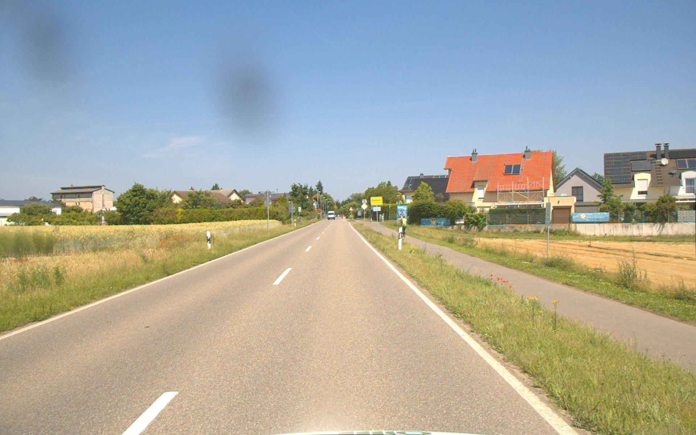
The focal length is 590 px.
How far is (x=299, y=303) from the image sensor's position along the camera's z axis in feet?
32.8

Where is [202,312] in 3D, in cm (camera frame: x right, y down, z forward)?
(-240, 148, 926)

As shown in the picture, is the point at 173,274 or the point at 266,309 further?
the point at 173,274

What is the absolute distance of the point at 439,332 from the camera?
7.61 metres

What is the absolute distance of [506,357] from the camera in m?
6.21

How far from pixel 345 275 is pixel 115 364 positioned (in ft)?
28.8

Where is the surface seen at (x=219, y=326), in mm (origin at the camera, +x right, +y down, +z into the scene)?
(-1862, 1488, 8135)

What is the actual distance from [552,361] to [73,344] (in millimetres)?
5580

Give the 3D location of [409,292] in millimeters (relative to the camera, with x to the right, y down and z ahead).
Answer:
(1101, 1478, 11591)

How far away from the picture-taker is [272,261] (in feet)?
62.6

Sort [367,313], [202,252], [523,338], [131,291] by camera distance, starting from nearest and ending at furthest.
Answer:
[523,338] → [367,313] → [131,291] → [202,252]

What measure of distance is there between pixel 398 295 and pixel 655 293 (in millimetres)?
7218

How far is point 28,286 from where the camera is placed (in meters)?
12.3

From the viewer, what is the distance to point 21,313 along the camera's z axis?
9.18 m

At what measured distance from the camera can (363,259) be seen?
65.4 ft

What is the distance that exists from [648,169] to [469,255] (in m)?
60.9

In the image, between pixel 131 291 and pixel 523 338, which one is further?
pixel 131 291

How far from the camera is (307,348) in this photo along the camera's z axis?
6659 mm

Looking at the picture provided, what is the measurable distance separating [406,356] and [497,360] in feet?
3.15

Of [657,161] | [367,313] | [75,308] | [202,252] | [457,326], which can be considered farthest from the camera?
[657,161]

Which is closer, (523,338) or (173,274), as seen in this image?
(523,338)

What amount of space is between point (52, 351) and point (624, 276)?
14675 mm

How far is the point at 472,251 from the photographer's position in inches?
1165
